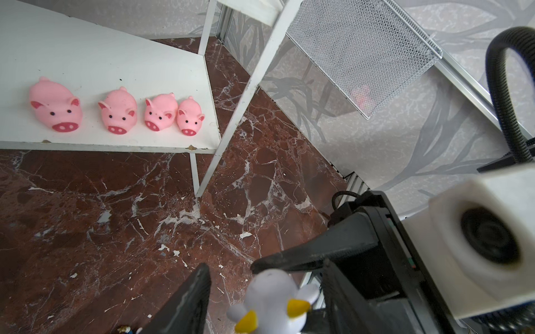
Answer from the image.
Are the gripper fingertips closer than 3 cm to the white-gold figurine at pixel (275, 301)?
yep
